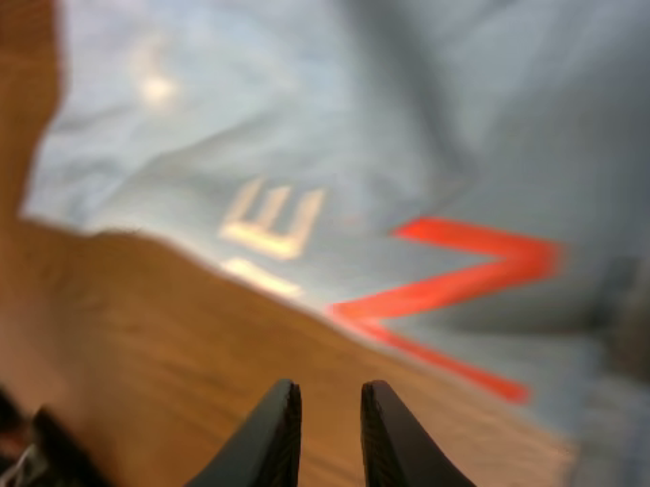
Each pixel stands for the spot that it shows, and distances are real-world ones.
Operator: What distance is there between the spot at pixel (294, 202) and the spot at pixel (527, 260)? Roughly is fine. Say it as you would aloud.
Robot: Three inches
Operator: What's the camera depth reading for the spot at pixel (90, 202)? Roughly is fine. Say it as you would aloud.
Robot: Nine inches
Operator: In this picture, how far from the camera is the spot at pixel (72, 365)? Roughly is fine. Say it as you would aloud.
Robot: Fifteen inches
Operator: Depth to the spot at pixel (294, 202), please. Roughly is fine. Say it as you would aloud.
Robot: Six inches
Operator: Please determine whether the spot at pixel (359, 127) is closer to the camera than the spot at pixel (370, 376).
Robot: Yes
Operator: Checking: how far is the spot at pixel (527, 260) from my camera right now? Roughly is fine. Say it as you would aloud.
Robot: Four inches
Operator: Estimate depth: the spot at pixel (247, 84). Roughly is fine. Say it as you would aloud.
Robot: Six inches
